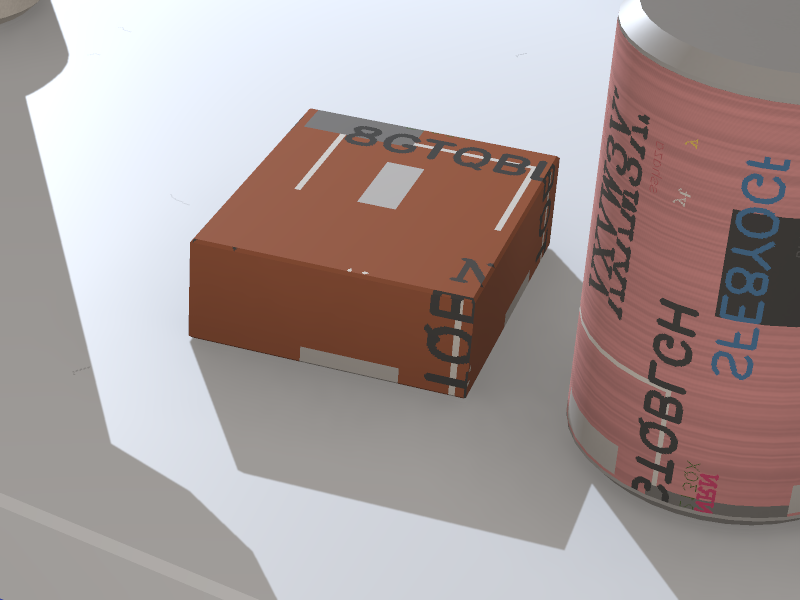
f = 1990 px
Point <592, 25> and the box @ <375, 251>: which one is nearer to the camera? the box @ <375, 251>
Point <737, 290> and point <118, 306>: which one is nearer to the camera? point <737, 290>
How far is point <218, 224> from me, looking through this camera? 49.8 centimeters
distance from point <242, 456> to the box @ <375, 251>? 6.5 centimeters
